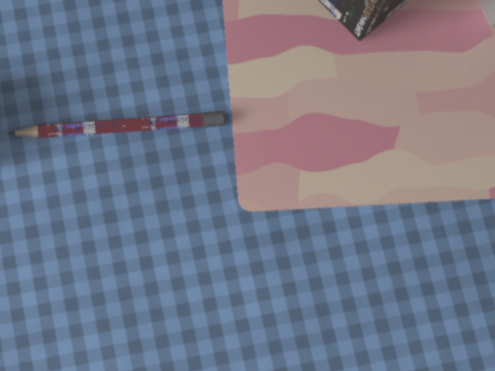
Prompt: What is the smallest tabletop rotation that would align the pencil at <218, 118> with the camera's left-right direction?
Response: 6 degrees.

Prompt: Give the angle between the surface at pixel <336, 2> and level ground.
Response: 90 degrees.

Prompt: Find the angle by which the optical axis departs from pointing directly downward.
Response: 18 degrees.

